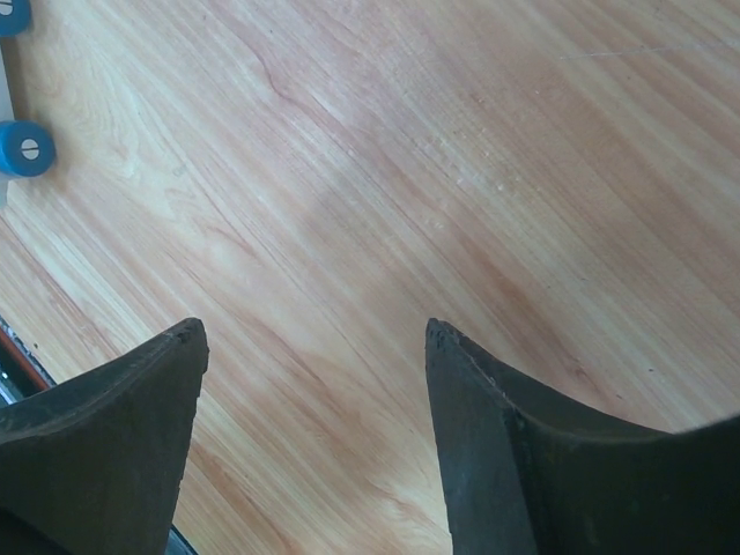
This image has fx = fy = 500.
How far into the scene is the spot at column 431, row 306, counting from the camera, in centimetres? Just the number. 18.9
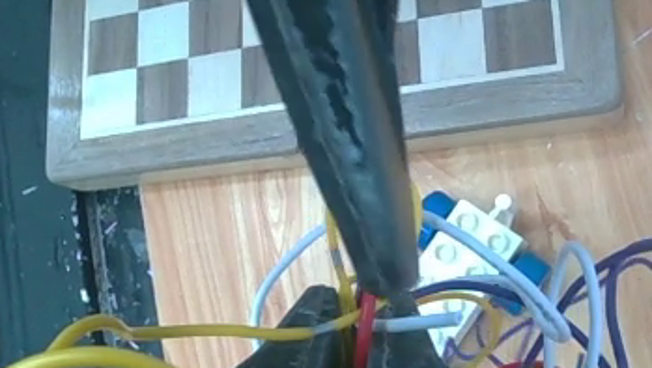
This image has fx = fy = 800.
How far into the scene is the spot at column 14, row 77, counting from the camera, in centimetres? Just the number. 47.1
